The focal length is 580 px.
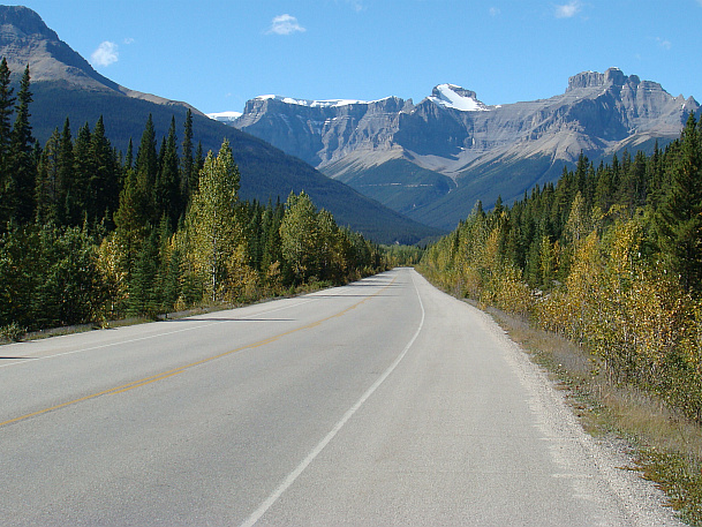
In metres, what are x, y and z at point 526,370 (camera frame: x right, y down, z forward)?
(3.99, 2.44, 12.99)

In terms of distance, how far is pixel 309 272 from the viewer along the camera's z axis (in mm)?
66972

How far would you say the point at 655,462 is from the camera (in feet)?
20.6

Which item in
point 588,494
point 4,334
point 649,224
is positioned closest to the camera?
point 588,494

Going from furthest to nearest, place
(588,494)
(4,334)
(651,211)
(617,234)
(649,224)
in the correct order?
(651,211) → (649,224) → (617,234) → (4,334) → (588,494)

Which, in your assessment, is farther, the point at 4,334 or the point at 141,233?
the point at 141,233

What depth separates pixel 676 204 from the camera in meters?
39.9

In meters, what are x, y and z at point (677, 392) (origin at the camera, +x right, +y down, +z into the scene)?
(5.56, 2.20, 9.59)

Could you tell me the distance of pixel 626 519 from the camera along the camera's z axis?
15.8 feet

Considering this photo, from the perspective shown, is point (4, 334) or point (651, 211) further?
point (651, 211)

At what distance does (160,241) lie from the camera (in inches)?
2552

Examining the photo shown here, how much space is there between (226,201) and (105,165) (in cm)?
4747

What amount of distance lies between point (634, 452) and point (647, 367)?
19.8ft

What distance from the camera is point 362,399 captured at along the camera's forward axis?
9.38 m

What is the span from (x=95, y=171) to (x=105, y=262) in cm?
5399

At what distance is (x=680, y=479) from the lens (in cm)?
567

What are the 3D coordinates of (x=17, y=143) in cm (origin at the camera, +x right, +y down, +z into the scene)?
(-3504, -1264, 6298)

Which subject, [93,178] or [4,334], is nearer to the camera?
[4,334]

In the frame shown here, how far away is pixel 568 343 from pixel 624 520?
14.4 m

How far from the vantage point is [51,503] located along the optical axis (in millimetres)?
4972

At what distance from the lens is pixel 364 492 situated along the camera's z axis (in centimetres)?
532

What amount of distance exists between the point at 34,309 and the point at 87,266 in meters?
3.92

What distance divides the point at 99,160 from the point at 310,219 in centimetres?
3171
